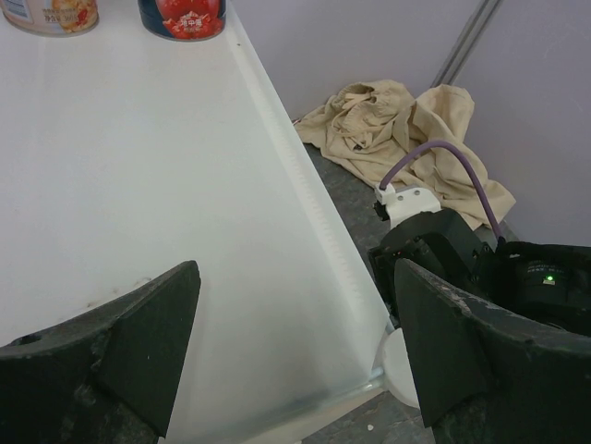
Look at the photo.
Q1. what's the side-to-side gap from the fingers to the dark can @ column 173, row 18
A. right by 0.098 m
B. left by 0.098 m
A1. B

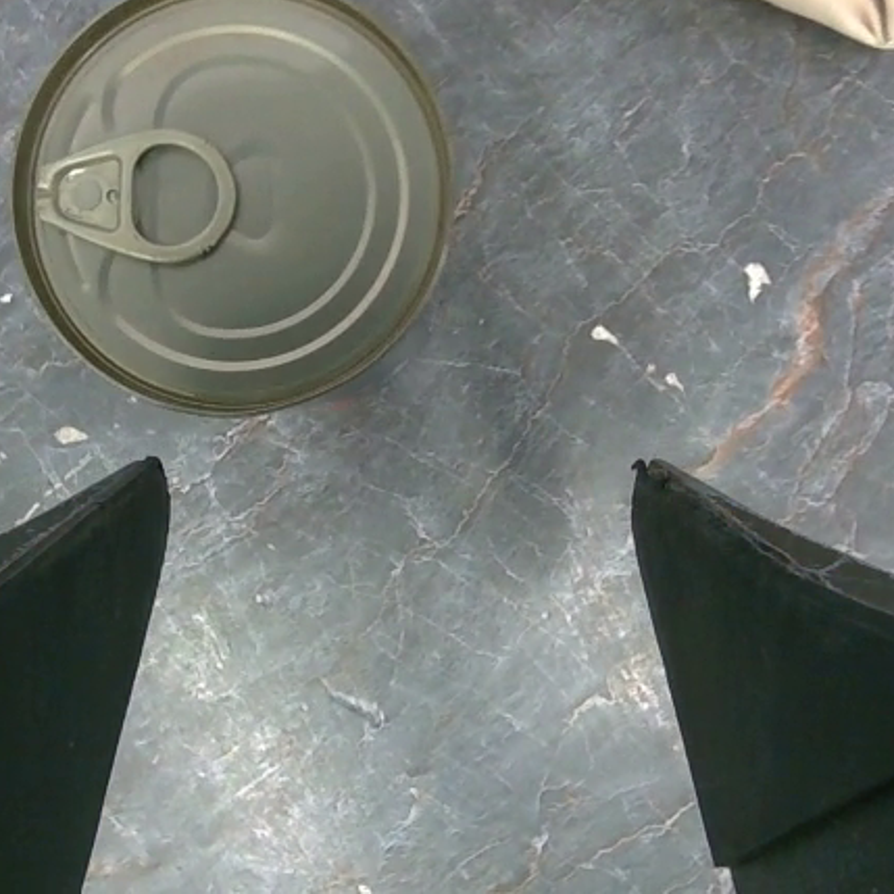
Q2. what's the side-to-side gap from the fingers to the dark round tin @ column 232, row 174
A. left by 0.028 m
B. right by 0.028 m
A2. A

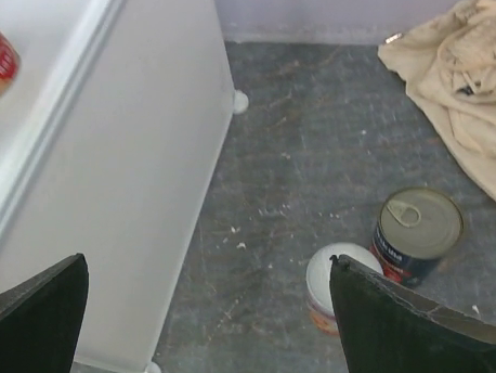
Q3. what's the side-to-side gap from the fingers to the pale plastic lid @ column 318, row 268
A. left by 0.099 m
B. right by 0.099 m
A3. B

